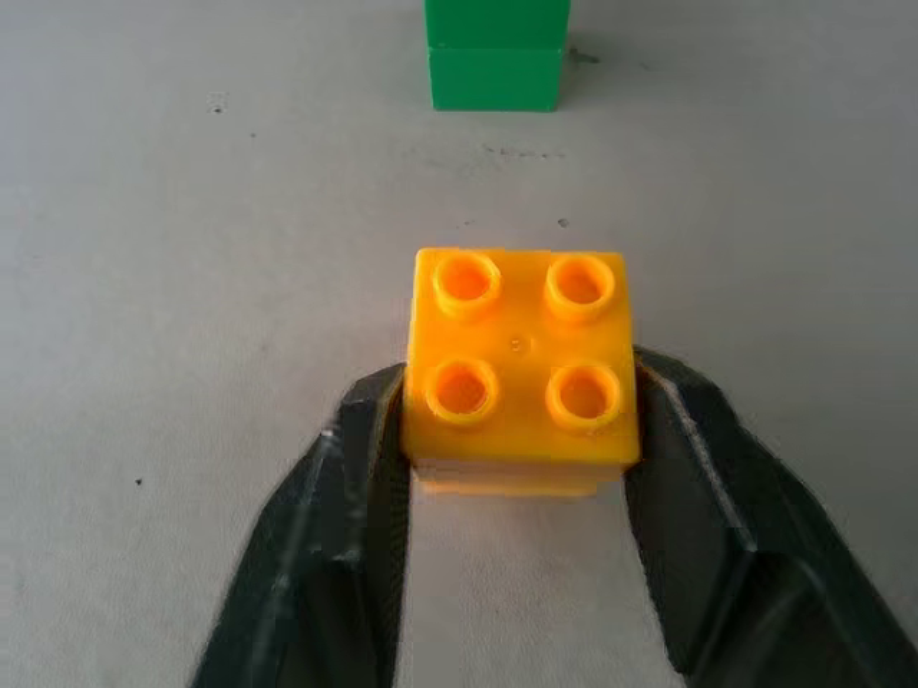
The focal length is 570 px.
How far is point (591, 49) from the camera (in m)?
0.164
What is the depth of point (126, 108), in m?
0.163
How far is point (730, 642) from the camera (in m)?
0.064
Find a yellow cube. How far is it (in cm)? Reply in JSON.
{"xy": [521, 367], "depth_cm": 8.5}
